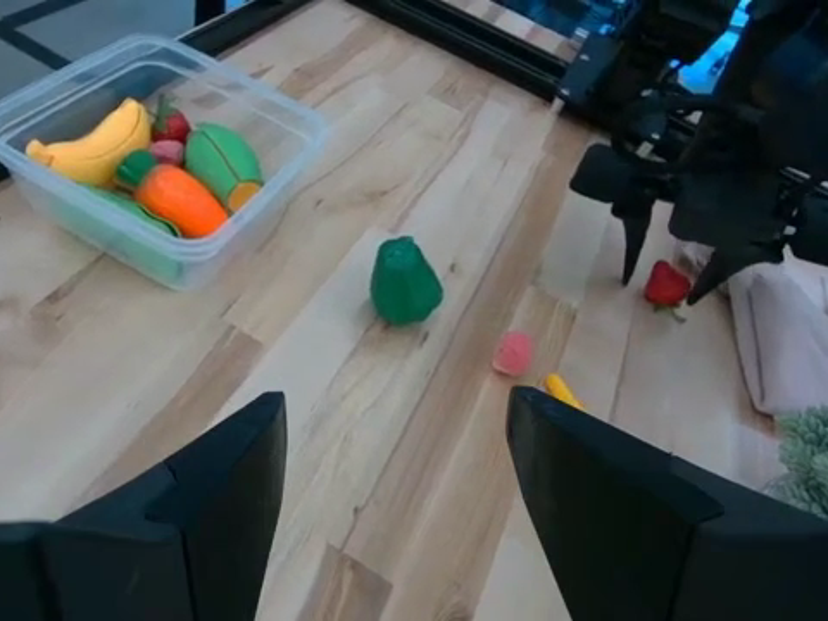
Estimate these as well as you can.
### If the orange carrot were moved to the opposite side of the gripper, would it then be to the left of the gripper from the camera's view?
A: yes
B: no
B

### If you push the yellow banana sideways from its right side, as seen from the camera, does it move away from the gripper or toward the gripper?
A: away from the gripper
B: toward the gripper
A

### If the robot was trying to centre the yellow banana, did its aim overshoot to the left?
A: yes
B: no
B

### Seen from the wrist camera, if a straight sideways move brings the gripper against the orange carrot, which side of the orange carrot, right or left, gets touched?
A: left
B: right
B

